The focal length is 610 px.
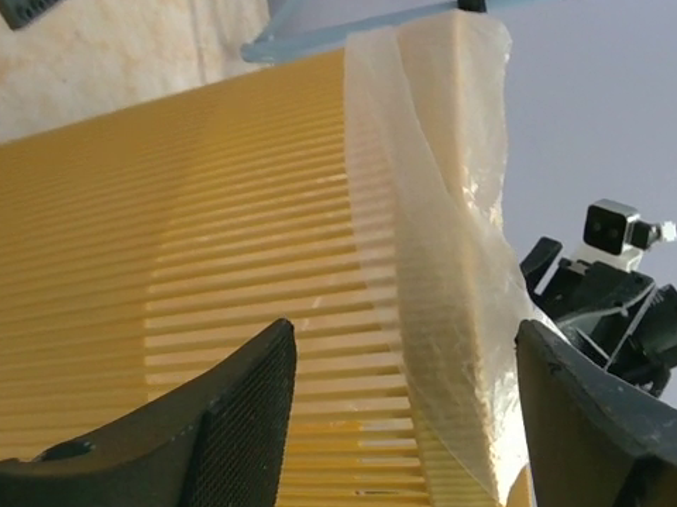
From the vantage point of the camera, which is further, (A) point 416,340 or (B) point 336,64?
(B) point 336,64

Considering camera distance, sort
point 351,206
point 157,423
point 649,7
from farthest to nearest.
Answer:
point 649,7 > point 351,206 > point 157,423

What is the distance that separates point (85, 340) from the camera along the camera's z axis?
0.732 ft

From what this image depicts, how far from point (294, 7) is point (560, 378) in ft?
3.171

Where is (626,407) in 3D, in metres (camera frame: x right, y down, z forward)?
(0.044, 0.024, 0.088)

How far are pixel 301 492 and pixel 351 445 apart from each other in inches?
0.98

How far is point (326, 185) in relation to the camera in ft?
0.690

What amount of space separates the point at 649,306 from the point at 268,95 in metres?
0.426

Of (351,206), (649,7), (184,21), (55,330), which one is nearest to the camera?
(351,206)

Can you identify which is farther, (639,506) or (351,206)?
(351,206)

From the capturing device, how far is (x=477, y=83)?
21.3cm

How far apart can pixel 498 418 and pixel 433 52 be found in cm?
12.7

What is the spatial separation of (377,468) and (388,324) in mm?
43

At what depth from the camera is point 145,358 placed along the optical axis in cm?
21.1

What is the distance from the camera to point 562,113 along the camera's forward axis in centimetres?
86.2

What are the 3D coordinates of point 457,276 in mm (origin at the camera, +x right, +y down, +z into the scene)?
(34, 7, 172)

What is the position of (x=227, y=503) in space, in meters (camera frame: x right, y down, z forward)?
(-0.016, 0.037, 0.092)

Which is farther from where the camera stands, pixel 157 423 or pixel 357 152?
pixel 357 152

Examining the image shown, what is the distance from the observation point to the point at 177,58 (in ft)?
2.097

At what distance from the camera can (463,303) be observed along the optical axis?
16.9cm

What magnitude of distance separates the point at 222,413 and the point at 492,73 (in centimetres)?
17.8

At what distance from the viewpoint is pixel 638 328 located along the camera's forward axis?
20.55 inches

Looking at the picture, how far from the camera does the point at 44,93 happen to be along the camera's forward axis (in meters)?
0.457
